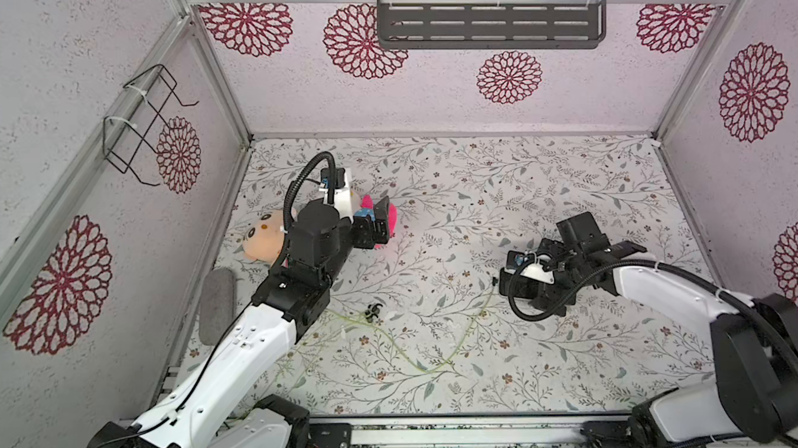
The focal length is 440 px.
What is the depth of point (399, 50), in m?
1.079
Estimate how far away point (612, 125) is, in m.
1.276
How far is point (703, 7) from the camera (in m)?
0.994
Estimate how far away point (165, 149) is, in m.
0.925
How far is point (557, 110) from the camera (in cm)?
123.2
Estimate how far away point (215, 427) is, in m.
0.459
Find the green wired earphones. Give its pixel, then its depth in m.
(373, 314), 0.899 m
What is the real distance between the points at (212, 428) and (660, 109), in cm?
122.4
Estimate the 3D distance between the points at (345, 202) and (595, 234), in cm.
41.1
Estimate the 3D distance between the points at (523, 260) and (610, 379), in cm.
28.8
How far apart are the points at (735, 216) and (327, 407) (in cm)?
95.8
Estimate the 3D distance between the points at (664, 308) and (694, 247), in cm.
54.4
